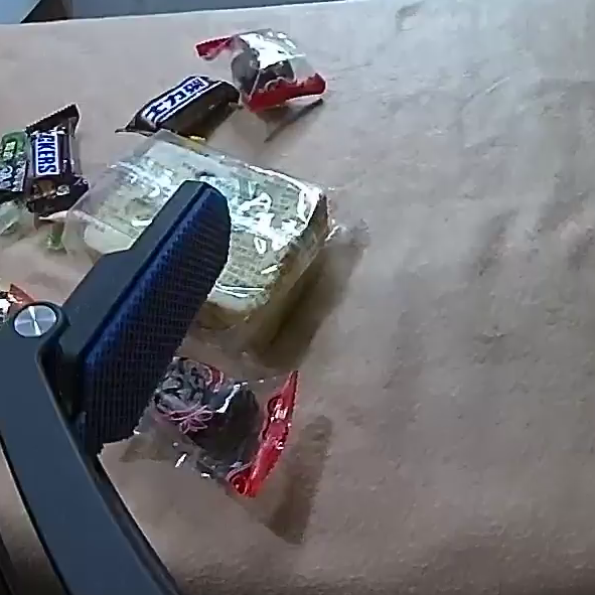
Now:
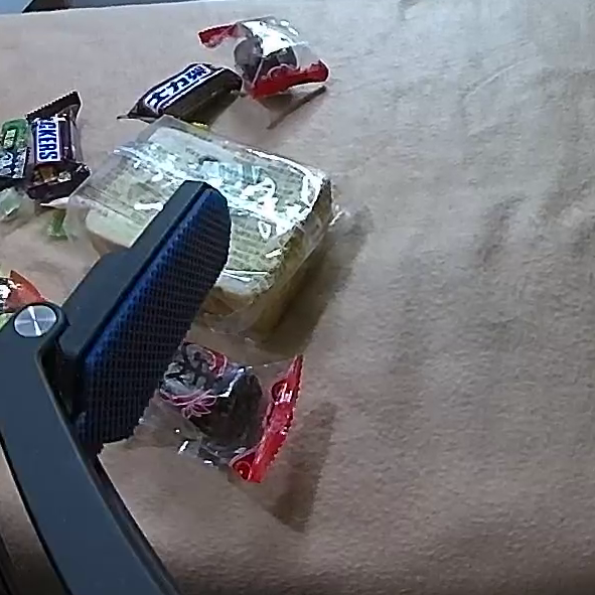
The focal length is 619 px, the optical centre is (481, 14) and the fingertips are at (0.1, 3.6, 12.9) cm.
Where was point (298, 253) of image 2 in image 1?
[294, 268]
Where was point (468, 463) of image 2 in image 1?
[463, 476]
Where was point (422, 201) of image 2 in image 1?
[418, 214]
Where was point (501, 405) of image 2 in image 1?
[496, 418]
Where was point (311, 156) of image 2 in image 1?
[308, 169]
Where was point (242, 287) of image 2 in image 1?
[237, 303]
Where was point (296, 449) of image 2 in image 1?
[292, 462]
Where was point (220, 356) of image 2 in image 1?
[217, 372]
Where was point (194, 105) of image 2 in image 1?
[192, 118]
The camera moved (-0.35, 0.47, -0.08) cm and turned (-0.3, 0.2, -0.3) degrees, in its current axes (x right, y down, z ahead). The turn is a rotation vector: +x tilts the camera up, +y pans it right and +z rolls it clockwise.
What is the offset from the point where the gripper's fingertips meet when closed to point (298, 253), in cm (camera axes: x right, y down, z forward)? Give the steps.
In image 1: (294, 268)
Lens distortion: too large to triangulate
Depth by eye: about 23.6 cm
Right of the camera: about -7.6 cm
Down from the camera: about 9.9 cm
Offset = (right, down, depth) - fingertips = (-7.6, 9.9, 23.6) - (0.1, 3.6, 12.9) = (-7.7, 6.3, 10.7) cm
Between the fingers? no
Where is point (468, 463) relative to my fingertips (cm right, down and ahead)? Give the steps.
In image 1: (463, 476)
Lens distortion: too large to triangulate
Depth by eye: about 17.8 cm
Right of the camera: about -0.5 cm
Down from the camera: about 16.0 cm
Offset = (right, down, depth) - fingertips = (-0.5, 16.0, 17.8) - (0.1, 3.6, 12.9) = (-0.6, 12.4, 4.9) cm
Between the fingers? no
